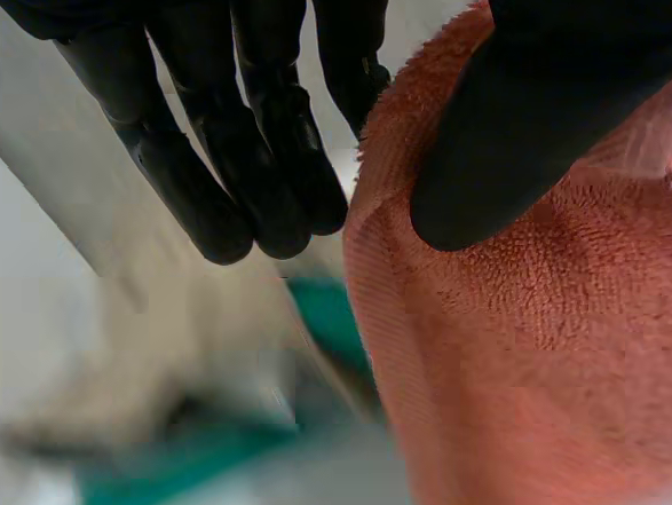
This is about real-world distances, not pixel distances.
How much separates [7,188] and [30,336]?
0.210 metres

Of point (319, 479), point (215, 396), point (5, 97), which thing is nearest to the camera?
point (319, 479)

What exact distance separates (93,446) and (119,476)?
0.036 meters

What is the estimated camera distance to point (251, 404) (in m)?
0.290

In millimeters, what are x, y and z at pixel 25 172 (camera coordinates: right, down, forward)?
(-404, -104, 580)

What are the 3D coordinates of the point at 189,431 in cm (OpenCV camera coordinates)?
(-9.6, 11.7, 28.9)

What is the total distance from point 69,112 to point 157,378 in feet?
1.352

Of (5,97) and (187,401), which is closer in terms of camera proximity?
(187,401)

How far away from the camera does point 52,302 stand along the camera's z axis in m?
0.503

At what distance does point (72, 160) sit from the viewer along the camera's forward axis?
1.934 feet

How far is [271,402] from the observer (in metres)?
0.283

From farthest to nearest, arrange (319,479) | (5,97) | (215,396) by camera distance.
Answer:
(5,97) > (215,396) > (319,479)

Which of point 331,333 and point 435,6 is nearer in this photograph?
point 331,333

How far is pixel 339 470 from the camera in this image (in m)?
0.242

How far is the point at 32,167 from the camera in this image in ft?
1.900

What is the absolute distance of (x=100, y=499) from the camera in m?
0.269

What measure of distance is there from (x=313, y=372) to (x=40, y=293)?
39.9 centimetres

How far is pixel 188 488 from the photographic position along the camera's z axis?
0.261 meters

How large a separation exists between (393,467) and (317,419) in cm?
5.7

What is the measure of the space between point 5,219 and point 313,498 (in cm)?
48.3

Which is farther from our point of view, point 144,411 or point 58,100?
point 58,100

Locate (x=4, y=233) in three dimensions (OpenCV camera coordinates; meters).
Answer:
(-0.366, -0.021, 0.489)

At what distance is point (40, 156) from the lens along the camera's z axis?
0.576 metres
